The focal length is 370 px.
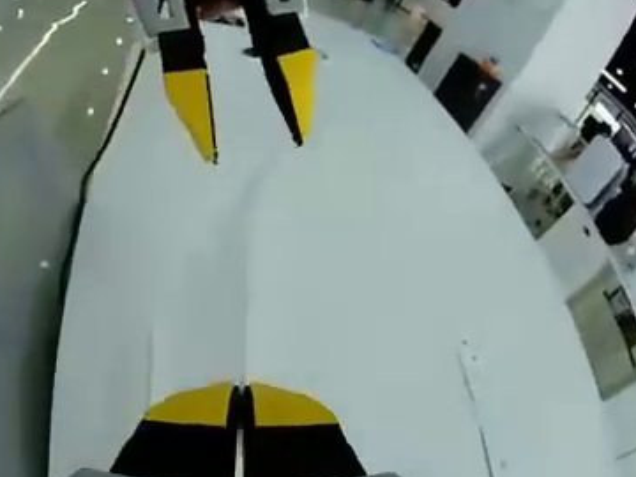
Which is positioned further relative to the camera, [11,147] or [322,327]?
[322,327]

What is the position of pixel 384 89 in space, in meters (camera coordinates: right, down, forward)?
(0.249, -0.509, 1.221)

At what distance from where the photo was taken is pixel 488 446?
488 millimetres

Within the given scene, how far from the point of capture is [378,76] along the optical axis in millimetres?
1293

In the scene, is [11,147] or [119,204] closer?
[11,147]

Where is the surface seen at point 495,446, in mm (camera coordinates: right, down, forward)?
(308, 338, 495)

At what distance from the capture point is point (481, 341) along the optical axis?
24.70 inches

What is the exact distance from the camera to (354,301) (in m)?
0.54

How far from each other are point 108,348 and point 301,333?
9.08 inches

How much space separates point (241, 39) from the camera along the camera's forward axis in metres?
0.96

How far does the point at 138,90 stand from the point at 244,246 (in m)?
0.38

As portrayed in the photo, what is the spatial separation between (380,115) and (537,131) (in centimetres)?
209.4

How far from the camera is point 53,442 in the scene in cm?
23.9

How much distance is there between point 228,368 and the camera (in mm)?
383

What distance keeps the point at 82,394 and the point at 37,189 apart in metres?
0.24

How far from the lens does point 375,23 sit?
202.15 inches

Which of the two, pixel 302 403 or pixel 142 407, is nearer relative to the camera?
pixel 302 403
